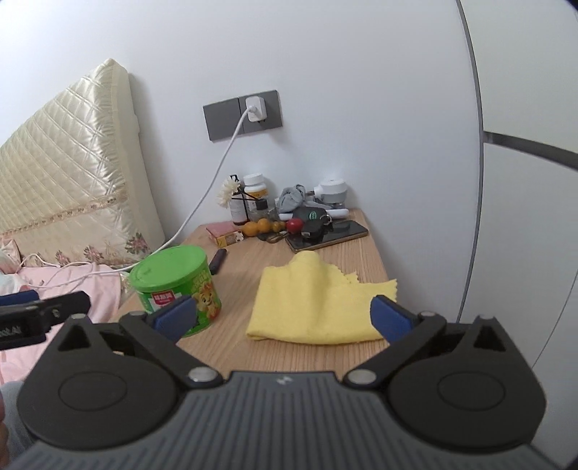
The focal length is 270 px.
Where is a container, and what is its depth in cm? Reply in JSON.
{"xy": [255, 186], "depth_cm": 53.7}
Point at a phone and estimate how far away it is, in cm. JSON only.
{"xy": [342, 230], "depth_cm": 45.1}
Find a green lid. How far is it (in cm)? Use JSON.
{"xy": [167, 268], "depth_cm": 26.8}
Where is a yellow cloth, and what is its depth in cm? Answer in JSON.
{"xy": [306, 300], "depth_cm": 27.5}
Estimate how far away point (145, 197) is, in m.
0.57
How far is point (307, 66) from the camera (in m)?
0.46
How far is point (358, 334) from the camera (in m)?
0.23
